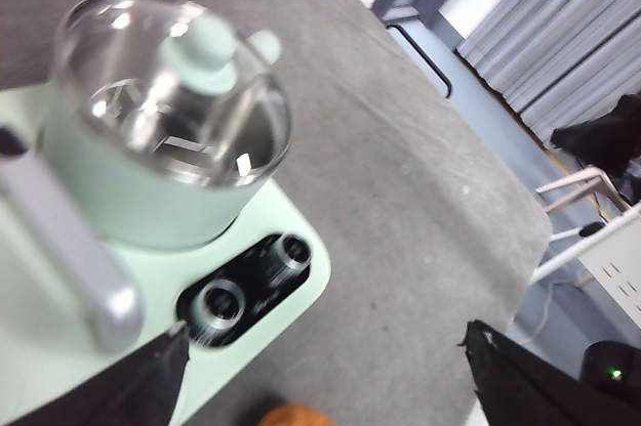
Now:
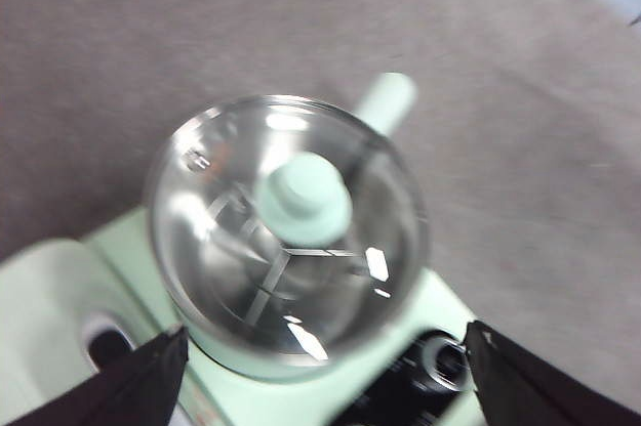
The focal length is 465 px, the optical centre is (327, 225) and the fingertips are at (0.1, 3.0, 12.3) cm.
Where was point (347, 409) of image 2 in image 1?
[206, 276]
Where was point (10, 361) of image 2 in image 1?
out of view
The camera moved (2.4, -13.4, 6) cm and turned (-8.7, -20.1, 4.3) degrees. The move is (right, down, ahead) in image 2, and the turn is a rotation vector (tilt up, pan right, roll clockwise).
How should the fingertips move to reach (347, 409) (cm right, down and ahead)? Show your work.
In image 1: (206, 276)
Lens distortion: small
Corrected for the turn = (206, 276) rotated by (8.7, 20.1, -4.3) degrees = (374, 207)
Disparity in y = 207 − 409 = -202 px
Pixels from centre = 207 − 225 = -18 px
Depth = (focal length × move down − pixels from centre × move ahead) / disparity = (465 × (-13.4) − (-18) × 6) / (-202) = (-6231 − (-108)) / (-202) = -6123 / (-202) = 30.3 cm
Right of the camera = (x − centre x) × depth / focal length = (347 − 327) × 30.3 / 465 = 1.3 cm
Down from the camera = (y − centre y) × depth / focal length = (409 − 225) × 30.3 / 465 = 12.0 cm
From the fingertips = (right, down, depth) − fingertips = (1.3, 12.0, 30.3) − (0.1, 3.0, 12.3) = (1.2, 9.0, 18.0) cm
Between the fingers? no
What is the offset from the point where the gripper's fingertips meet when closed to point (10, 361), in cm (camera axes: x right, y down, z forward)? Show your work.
In image 1: out of view, so can't triangulate
Estimated depth ≈ 24.7 cm
Right of the camera = (x − centre x) × depth / focal length = (10 − 327) × 24.7 / 465 = -16.8 cm
Down from the camera = (y − centre y) × depth / focal length = (361 − 225) × 24.7 / 465 = 7.2 cm
From the fingertips = (right, down, depth) − fingertips = (-16.8, 7.2, 24.7) − (0.1, 3.0, 12.3) = (-16.9, 4.2, 12.4) cm
Between the fingers? no
